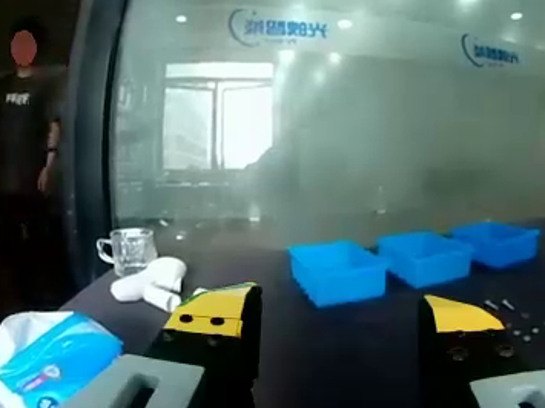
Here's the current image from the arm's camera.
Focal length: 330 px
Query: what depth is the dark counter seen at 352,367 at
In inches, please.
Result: 11 in
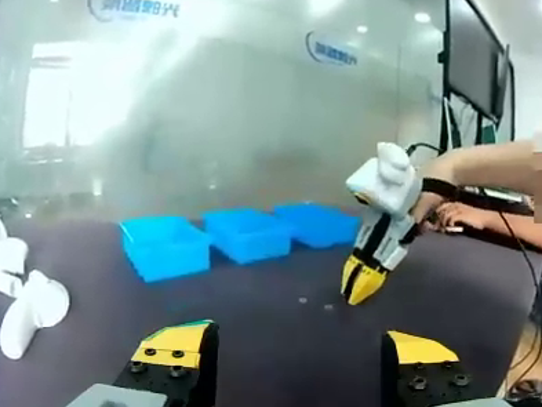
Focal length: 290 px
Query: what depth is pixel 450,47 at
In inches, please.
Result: 25 in
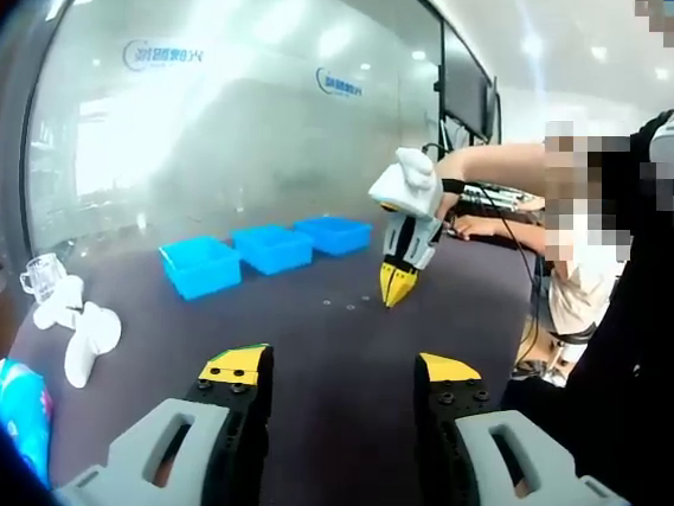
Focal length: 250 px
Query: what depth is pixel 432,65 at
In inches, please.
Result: 48 in
